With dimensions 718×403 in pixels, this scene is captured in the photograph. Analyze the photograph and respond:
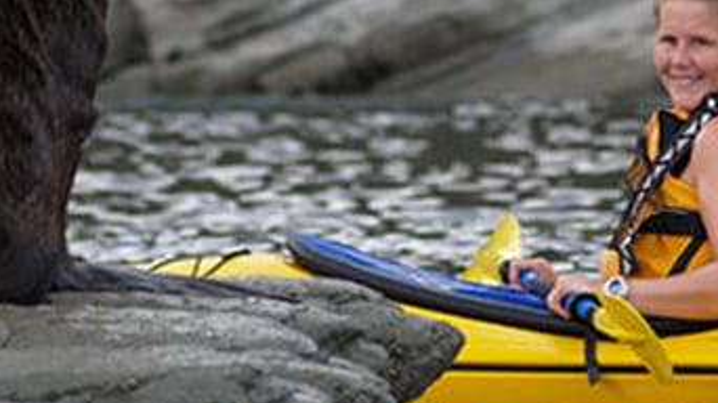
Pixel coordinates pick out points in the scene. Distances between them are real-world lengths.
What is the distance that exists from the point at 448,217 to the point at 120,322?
1477 cm

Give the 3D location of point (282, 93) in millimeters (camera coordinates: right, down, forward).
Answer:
(-619, -873, 41932)

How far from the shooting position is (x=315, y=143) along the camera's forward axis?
3337 centimetres

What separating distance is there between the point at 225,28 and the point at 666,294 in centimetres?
2998

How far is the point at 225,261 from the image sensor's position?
1598cm

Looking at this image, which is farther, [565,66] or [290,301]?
[565,66]

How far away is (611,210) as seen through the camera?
25831 mm

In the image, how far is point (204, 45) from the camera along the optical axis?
44.0 m

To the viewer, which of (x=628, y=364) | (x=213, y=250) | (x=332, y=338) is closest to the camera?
(x=332, y=338)

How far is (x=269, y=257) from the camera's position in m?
16.1

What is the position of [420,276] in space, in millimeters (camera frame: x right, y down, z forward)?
(183, 221, 15369)

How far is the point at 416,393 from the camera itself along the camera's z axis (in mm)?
11699

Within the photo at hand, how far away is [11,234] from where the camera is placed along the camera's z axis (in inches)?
437

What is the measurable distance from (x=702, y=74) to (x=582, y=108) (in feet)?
79.7

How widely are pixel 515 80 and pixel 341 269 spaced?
85.6ft

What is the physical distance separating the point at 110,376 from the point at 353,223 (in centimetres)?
1488

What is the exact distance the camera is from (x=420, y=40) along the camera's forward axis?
42306 mm

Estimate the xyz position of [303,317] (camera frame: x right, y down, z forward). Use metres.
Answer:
(-0.12, 0.25, 11.25)

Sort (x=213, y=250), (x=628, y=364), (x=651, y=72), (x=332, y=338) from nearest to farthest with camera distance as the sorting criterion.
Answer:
(x=332, y=338), (x=628, y=364), (x=213, y=250), (x=651, y=72)

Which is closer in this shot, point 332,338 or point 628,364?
point 332,338

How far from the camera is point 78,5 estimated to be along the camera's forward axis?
11879 millimetres

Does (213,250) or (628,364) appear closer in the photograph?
(628,364)

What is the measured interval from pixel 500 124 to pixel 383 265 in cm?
2066
